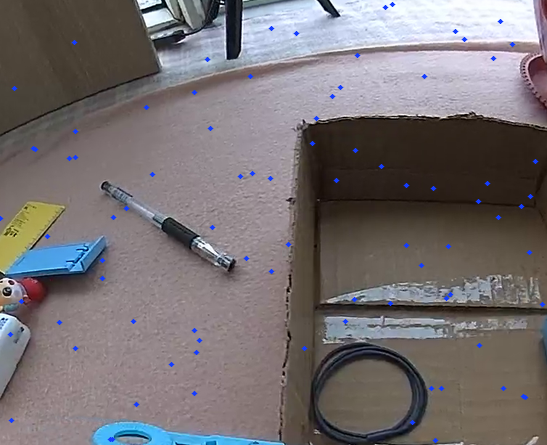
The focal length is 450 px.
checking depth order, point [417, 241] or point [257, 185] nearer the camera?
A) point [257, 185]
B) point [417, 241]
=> B) point [417, 241]
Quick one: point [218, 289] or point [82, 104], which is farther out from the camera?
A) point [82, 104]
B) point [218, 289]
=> A) point [82, 104]
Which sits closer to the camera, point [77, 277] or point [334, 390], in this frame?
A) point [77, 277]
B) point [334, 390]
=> B) point [334, 390]
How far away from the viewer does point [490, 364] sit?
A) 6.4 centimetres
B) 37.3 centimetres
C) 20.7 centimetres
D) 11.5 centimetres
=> C) 20.7 centimetres
